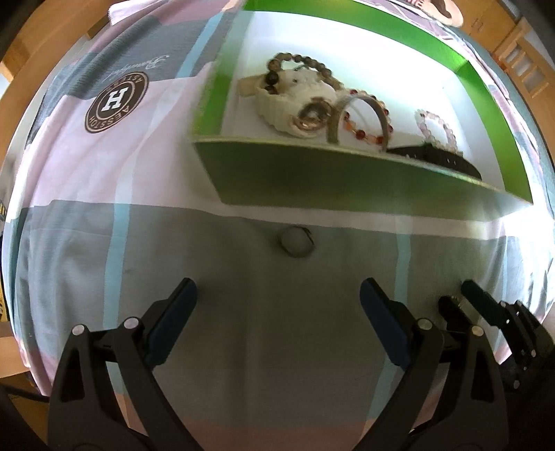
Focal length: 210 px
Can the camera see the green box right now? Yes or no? Yes
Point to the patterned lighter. Patterned lighter not visible
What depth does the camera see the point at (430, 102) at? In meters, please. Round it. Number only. 0.18
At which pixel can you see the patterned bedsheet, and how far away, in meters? (114, 101), 0.14 meters
